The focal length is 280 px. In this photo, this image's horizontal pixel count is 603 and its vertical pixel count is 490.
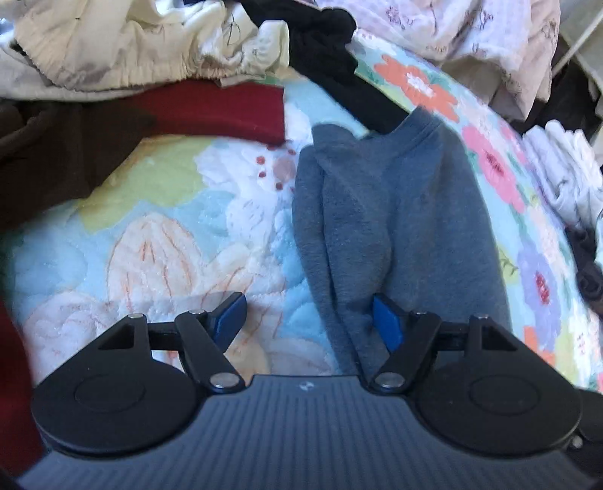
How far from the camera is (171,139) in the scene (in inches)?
6.75

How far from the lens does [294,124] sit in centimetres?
23.2

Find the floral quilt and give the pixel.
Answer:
[181, 241]

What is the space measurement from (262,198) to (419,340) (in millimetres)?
130

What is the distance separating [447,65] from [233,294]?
96.7cm

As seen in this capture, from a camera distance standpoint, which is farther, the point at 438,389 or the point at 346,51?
the point at 346,51

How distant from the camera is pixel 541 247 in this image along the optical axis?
32.8cm

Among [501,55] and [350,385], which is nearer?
[350,385]

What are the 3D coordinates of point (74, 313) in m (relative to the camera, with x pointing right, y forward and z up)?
(-0.116, 0.101, -0.039)

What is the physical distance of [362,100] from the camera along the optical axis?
290 millimetres

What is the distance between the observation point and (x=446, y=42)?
0.506m

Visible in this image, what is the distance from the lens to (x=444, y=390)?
5.4 cm

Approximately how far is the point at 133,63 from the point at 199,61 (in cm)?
5.8

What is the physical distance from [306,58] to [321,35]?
0.158 ft

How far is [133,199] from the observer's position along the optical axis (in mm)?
143

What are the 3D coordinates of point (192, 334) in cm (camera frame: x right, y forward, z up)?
(-3.5, 7.9, -3.1)

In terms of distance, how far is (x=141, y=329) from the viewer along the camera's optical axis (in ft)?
0.256

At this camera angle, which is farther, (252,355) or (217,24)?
(217,24)

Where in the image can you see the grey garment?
(400,226)
